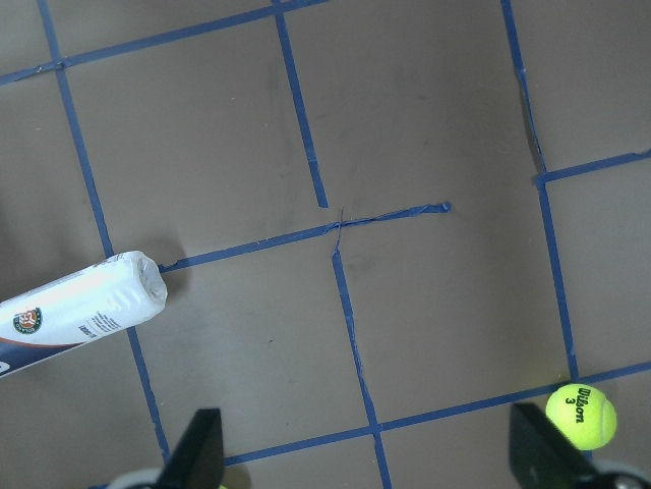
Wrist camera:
Query: Pixel (x=458, y=16) — depth?
Result: about 498 millimetres
Query: Pixel (x=559, y=140) is how far from the camera?
Result: about 513 millimetres
Query: How far back from the lens is pixel (x=619, y=264)?
Result: about 530 millimetres
